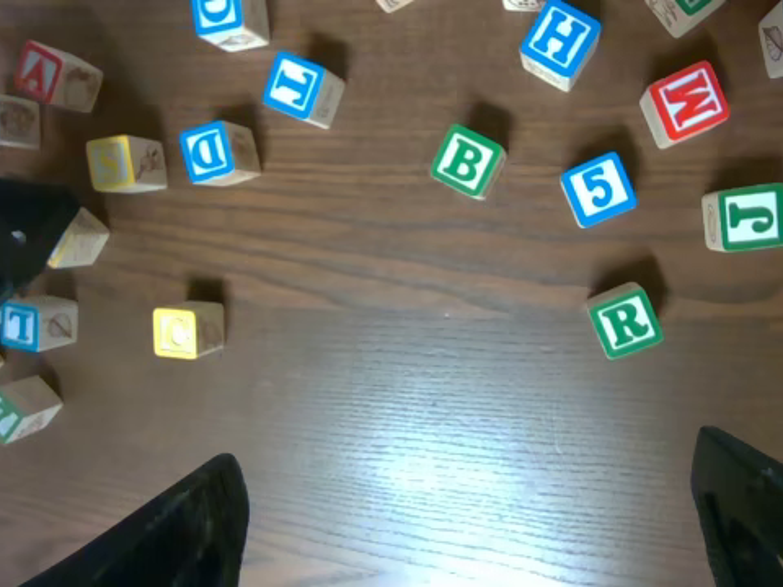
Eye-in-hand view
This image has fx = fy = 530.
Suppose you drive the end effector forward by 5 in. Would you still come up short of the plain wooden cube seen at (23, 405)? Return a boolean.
True

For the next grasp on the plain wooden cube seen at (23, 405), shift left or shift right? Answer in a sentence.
Relative to the end effector, the plain wooden cube seen at (23, 405) falls on the left.

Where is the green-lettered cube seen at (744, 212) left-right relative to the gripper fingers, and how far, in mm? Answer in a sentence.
The arm's lateral step to align the jaws with the green-lettered cube seen at (744, 212) is 141 mm right.

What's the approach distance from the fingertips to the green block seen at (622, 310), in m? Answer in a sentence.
The gripper's remaining advance to be level with the green block seen at (622, 310) is 0.172 m.

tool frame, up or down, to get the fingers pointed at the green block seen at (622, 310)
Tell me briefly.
You'd move down.

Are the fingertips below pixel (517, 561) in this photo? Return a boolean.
False.

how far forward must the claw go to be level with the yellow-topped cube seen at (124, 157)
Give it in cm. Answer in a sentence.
Depth-wise, along the approach, the yellow-topped cube seen at (124, 157) lies in front of the fingers by 24.7 cm.

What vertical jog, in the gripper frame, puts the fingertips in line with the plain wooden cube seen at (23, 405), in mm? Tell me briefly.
It's 151 mm down in the gripper's frame.

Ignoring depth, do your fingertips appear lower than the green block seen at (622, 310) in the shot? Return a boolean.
True.

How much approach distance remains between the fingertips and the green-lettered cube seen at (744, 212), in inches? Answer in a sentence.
The along-axis distance from the fingertips to the green-lettered cube seen at (744, 212) works out to 7.0 in.

